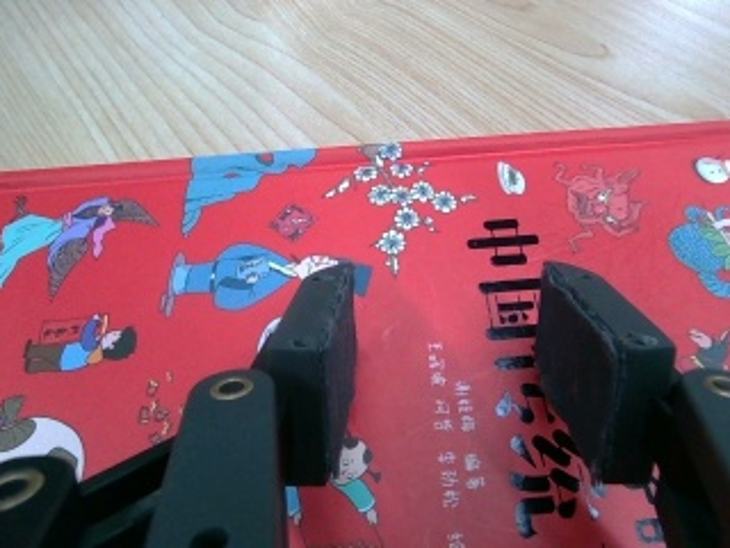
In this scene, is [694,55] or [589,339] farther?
[694,55]

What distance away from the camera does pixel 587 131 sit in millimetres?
145

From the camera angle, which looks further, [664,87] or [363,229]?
[664,87]

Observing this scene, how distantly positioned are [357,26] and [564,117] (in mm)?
94

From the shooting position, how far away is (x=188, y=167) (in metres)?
0.15

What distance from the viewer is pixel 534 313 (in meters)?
0.11

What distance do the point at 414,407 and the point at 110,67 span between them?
0.595ft

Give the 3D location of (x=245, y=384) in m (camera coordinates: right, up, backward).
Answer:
(-0.016, -0.015, -0.068)

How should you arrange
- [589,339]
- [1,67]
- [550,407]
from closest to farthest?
[589,339] < [550,407] < [1,67]

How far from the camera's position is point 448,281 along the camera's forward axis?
4.71 inches

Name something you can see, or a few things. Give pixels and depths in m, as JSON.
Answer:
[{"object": "red book", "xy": [630, 215], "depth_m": 0.125}]

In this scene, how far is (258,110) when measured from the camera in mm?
179

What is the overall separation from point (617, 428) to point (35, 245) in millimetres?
145

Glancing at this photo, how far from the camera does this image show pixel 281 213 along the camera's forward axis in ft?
0.45

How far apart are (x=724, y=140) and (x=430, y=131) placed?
89 mm

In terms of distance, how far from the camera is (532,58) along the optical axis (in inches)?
7.19

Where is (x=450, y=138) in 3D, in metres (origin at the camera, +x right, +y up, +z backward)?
(0.026, 0.041, -0.148)

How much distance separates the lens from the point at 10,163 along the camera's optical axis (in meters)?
0.17
